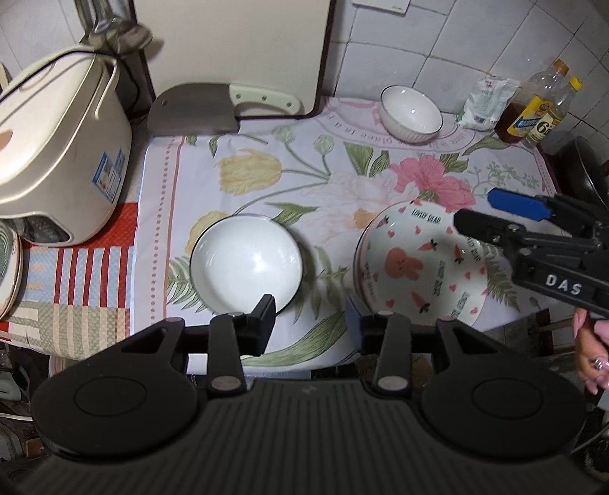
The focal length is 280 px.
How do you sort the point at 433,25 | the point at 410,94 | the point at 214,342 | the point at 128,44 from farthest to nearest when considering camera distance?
the point at 410,94
the point at 433,25
the point at 128,44
the point at 214,342

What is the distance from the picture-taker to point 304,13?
29.2 cm

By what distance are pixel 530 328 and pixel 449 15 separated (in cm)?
160.8

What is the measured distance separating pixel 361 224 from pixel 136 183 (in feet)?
1.173

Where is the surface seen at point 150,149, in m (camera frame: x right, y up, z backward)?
(-0.254, 0.141, -0.399)

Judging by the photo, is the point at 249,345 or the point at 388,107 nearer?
the point at 249,345

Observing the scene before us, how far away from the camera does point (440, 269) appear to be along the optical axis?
376mm

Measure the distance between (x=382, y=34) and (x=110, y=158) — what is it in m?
0.454

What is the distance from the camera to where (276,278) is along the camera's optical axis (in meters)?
0.349

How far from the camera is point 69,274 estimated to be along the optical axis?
1.063 feet

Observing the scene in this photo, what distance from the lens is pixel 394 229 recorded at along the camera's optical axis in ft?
1.255

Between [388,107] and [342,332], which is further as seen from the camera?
[388,107]

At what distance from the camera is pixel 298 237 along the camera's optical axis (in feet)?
1.284

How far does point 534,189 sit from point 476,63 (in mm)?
322

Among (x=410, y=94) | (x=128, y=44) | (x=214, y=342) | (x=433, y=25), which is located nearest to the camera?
(x=214, y=342)

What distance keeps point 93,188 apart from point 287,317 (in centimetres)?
30.6

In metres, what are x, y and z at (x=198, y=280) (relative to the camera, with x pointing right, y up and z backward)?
(-0.122, -0.050, -0.302)

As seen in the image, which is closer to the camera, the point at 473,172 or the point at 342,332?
the point at 342,332

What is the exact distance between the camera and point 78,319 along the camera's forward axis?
1.004 feet

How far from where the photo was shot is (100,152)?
11.20 inches

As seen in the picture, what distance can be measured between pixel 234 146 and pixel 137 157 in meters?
0.170

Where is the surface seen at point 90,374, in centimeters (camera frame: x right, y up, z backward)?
(-5.6, -3.6, -5.1)

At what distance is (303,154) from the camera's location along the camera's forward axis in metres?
0.439
